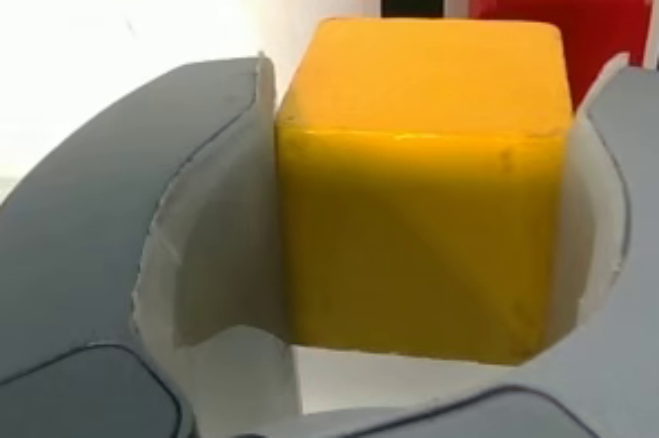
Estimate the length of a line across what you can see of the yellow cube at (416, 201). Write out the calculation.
Real size ~ 5.3 cm
Endpoints: (404, 352), (432, 20)
Size in the image = sqrt((432 - 404)**2 + (352 - 20)**2) = 333 px
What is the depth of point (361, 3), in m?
0.254
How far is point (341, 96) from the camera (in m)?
0.123
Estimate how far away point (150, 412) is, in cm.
7.0
